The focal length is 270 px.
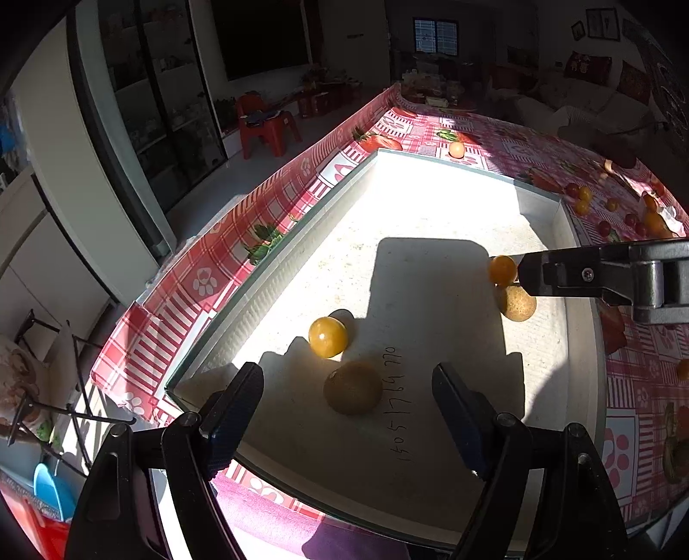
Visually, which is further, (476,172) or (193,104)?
(193,104)

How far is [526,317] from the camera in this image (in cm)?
13.8

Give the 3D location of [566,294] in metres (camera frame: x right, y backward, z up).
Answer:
(0.085, -0.077, 0.000)

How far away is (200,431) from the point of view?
2.49 inches

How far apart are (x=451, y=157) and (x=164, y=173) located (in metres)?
1.724

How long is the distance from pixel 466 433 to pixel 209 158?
2153 mm

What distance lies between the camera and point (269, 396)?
0.132 m

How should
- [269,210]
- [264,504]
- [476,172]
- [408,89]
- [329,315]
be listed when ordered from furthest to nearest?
[408,89] → [476,172] → [269,210] → [329,315] → [264,504]

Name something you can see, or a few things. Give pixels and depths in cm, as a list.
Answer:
- dull brown fruit [352,388]: 11.1 cm
- white tray [276,276]: 16.6 cm
- glossy yellow fruit [328,337]: 13.3 cm

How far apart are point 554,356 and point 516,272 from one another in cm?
6.4

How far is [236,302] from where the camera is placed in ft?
0.456

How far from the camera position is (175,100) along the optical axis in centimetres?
111.3

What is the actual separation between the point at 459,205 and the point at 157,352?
10.73 inches

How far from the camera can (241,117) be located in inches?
63.00

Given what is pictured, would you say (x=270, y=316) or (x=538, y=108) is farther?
(x=538, y=108)

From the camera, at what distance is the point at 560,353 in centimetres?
12.9

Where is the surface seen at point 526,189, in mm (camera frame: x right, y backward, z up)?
(180, -208, 106)

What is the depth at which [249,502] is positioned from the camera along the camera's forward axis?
0.094m
